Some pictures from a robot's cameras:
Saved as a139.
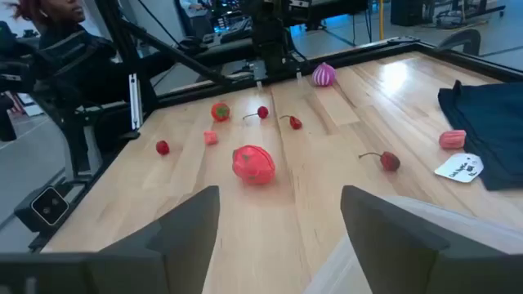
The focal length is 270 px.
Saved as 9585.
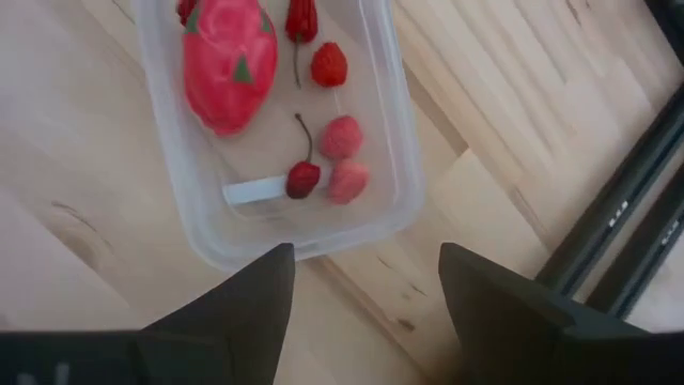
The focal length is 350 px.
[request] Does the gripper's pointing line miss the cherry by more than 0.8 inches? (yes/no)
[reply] Yes
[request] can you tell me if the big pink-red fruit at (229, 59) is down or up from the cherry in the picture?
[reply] Up
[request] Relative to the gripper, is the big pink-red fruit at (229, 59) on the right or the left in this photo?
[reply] Left
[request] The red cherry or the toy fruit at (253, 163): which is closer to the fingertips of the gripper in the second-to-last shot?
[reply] The toy fruit
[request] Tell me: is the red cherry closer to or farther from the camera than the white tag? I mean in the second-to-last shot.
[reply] Farther
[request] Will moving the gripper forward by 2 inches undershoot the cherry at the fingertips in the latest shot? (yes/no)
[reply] Yes
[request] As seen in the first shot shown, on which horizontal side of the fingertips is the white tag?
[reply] Right
